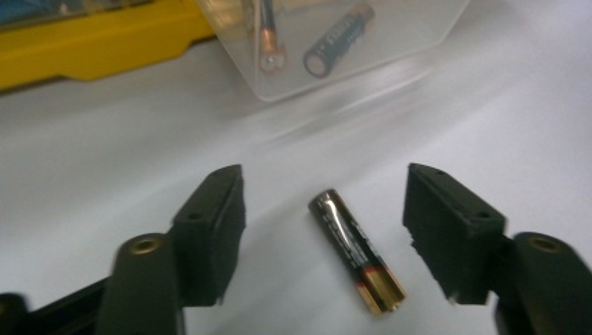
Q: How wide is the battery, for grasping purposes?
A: Close to 0.012 meters.
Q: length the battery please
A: Around 0.050 meters long.
